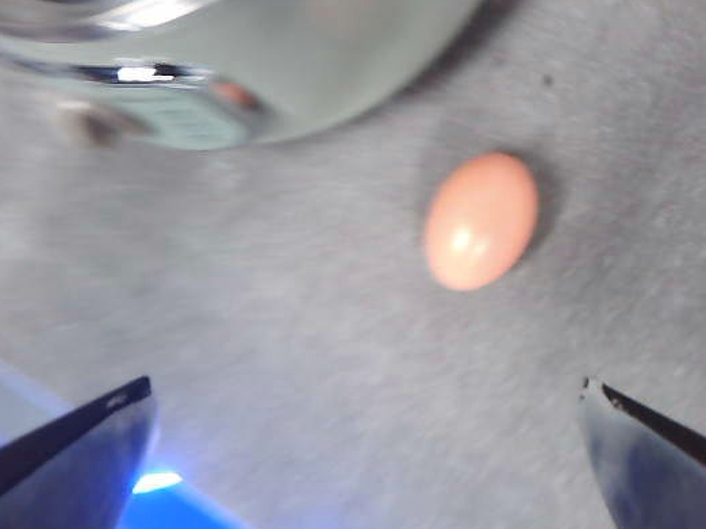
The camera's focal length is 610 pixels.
Prompt: distance camera the spot at x=249, y=19
No need to be exact.
Response: About 189 mm

Prompt: What is the distance between the camera and the spot at x=227, y=11? No need to be exact.
Response: About 183 mm

Prompt: Which is closest to the camera between the spot at x=304, y=372 and the spot at x=666, y=203?
Response: The spot at x=666, y=203

Prompt: Find the distance between the spot at x=432, y=286 and the spot at x=648, y=317. No need to be exact.
Response: About 93 mm

